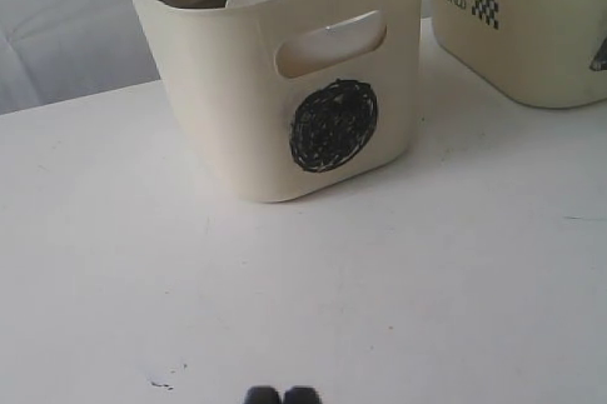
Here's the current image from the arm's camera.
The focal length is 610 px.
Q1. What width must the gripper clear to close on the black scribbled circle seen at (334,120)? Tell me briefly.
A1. The estimated width of the black scribbled circle seen at (334,120) is 7 centimetres.

